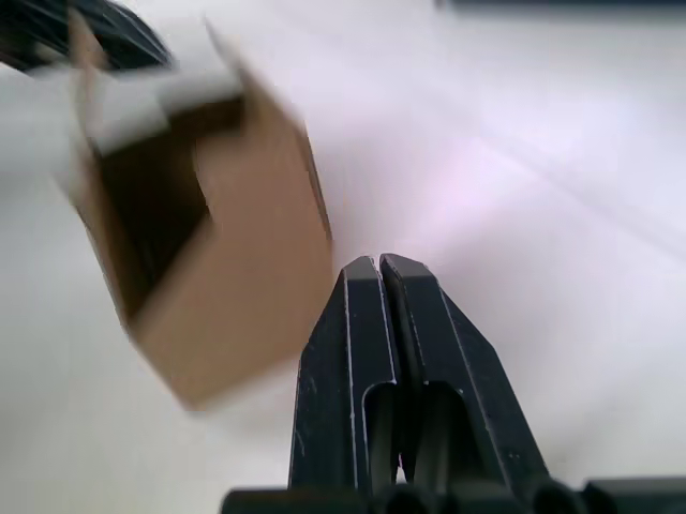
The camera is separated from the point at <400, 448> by 65 millimetres.
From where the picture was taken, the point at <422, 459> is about 63 millimetres away.
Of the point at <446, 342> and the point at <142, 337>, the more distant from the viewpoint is the point at <142, 337>.
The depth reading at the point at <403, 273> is 77 millimetres.
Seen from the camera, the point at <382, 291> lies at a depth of 74 millimetres.
